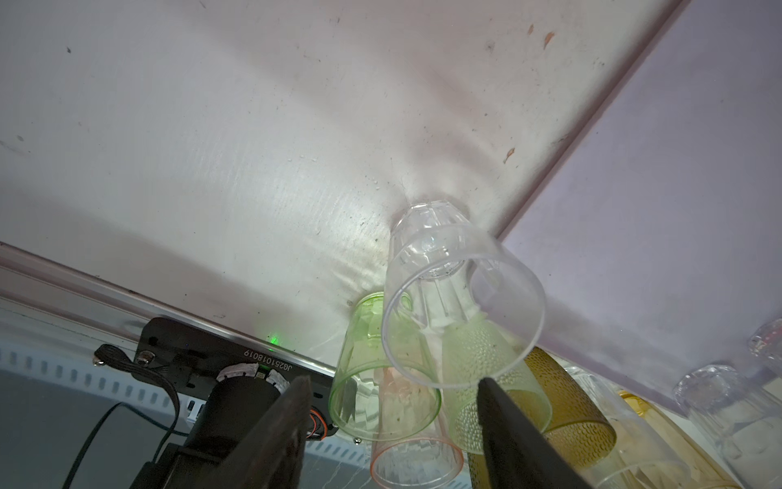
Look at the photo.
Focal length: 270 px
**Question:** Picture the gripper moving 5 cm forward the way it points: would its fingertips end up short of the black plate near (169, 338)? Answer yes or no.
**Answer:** yes

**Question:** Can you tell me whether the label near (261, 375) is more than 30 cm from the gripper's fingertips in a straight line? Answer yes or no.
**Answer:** no

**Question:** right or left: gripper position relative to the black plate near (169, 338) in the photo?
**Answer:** right

